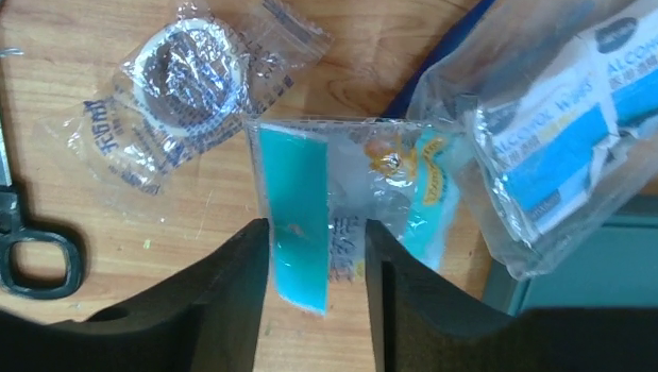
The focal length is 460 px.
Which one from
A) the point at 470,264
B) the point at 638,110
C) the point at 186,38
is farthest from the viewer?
the point at 470,264

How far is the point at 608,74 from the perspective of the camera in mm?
144

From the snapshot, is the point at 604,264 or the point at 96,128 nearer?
the point at 96,128

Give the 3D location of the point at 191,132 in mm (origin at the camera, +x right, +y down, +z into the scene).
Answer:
(-41, -16, 136)

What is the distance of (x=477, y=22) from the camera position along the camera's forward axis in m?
0.143

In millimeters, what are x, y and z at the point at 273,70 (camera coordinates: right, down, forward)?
(-17, -35, 138)

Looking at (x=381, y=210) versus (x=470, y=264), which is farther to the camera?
(x=470, y=264)

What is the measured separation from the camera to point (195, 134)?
13.5 cm

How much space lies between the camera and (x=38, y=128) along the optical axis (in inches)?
5.79

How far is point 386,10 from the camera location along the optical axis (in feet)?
0.464

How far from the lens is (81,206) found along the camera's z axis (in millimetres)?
161

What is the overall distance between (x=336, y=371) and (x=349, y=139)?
0.130 m

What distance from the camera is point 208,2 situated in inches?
5.32

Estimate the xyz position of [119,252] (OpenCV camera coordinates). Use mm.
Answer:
(-78, 25, 172)

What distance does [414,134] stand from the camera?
5.13 inches

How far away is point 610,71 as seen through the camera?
14.4cm

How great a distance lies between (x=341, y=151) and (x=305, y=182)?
0.013 metres

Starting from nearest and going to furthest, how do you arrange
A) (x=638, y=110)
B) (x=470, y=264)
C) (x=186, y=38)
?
(x=186, y=38) → (x=638, y=110) → (x=470, y=264)

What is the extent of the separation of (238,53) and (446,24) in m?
0.068

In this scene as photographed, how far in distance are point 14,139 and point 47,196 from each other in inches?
0.85

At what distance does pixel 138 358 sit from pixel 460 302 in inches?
2.12

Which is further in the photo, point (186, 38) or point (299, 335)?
point (299, 335)
